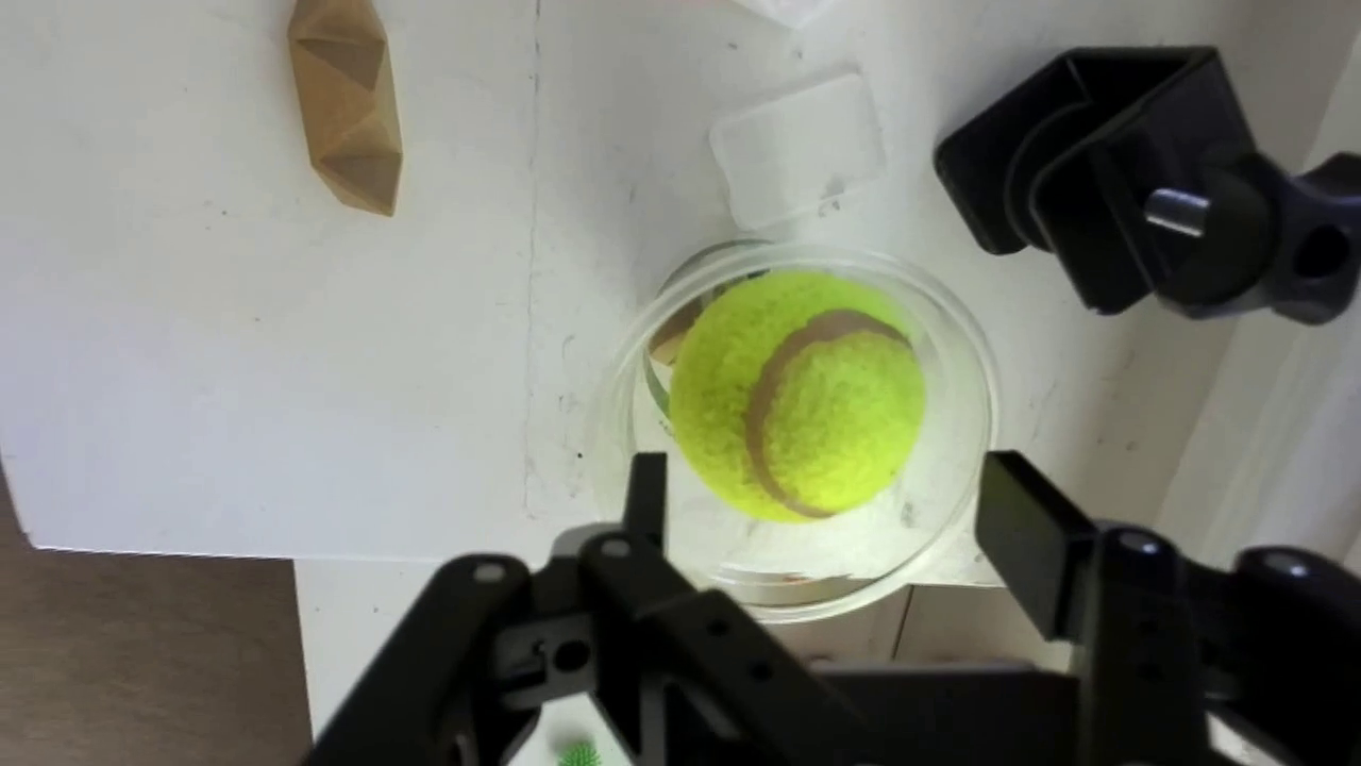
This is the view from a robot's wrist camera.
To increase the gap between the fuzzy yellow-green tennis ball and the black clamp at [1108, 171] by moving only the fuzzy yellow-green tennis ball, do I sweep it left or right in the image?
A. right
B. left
B
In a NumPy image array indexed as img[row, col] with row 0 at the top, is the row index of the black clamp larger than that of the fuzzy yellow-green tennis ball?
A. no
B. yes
A
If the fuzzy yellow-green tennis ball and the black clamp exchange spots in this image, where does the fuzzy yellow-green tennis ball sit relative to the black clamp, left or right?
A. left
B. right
B
